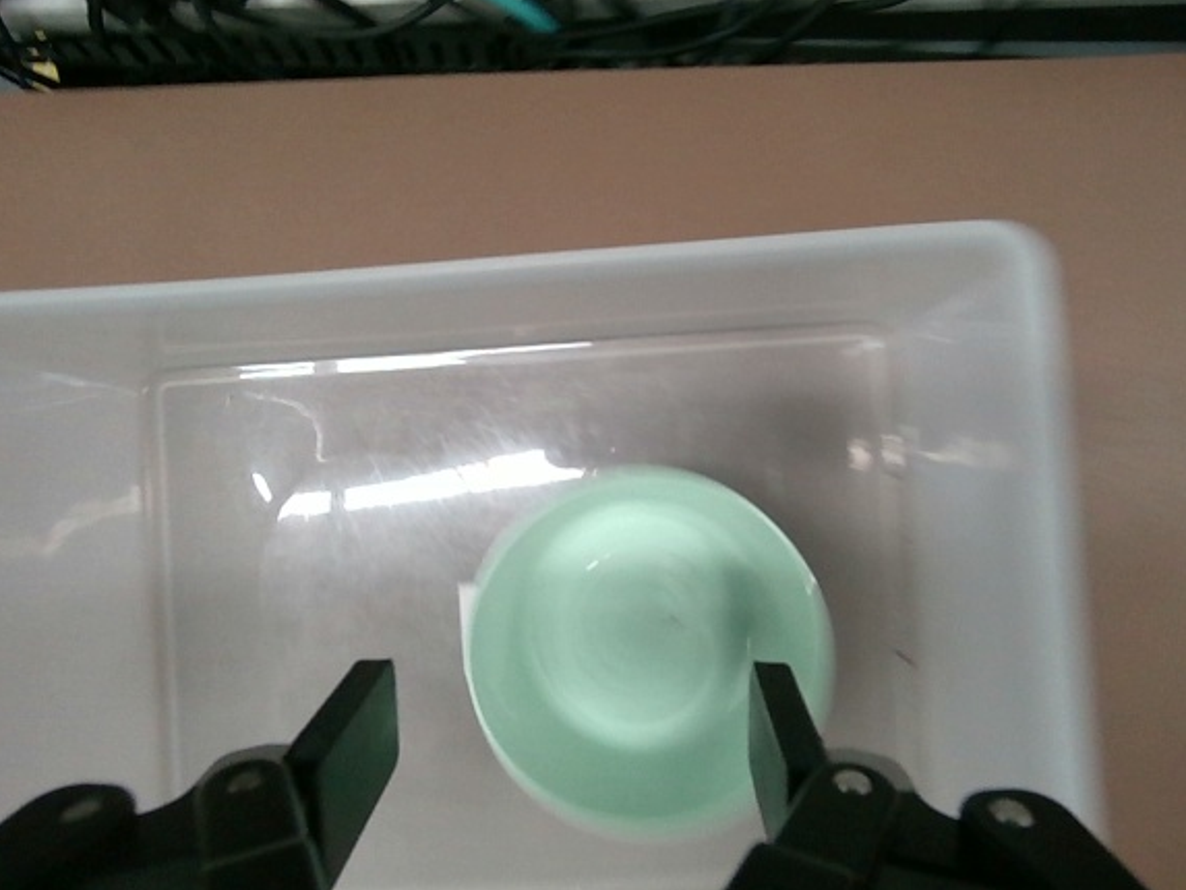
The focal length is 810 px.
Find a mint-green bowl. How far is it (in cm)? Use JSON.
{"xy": [630, 601], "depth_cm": 31.1}
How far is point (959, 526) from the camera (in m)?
0.267
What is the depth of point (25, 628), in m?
0.260
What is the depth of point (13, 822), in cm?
10.2
